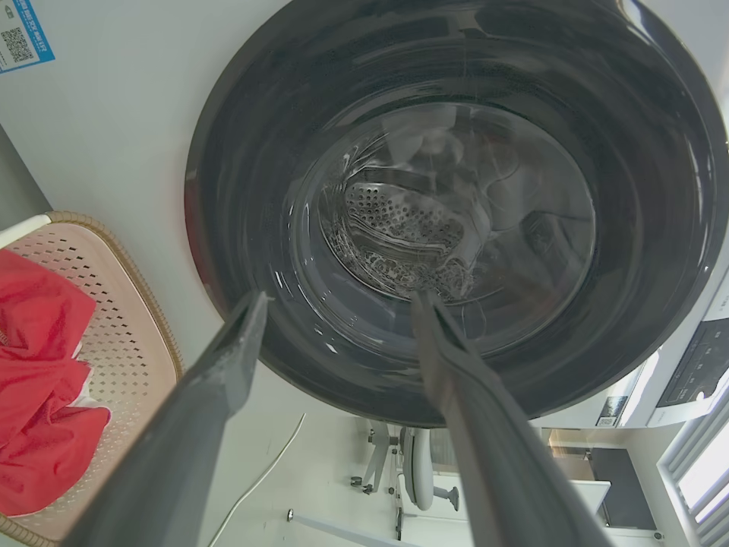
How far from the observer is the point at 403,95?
12.85 inches

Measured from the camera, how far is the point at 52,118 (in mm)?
378

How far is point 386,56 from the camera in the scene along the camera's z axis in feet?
0.991

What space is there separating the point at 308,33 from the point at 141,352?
418mm

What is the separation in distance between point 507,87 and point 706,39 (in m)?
0.144

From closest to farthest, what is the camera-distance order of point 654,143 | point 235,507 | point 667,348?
point 654,143, point 667,348, point 235,507

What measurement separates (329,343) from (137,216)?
11.20 inches

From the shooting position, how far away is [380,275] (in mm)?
482

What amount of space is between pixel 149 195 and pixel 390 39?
0.309 m

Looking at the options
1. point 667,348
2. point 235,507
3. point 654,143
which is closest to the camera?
point 654,143

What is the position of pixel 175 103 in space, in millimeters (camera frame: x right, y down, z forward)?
(-189, -170, 360)

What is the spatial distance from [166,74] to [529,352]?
488mm

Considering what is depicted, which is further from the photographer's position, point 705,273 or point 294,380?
point 294,380

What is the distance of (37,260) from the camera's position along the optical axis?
36.4 cm

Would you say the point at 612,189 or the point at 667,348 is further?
the point at 667,348

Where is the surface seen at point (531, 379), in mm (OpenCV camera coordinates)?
(198, 126, 449)

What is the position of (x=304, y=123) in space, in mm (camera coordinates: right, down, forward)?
(-56, -139, 344)

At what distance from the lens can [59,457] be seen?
36.4cm

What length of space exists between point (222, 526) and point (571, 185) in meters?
1.006

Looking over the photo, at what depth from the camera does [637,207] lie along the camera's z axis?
0.324m

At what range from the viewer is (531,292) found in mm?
422

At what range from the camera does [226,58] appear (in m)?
0.334
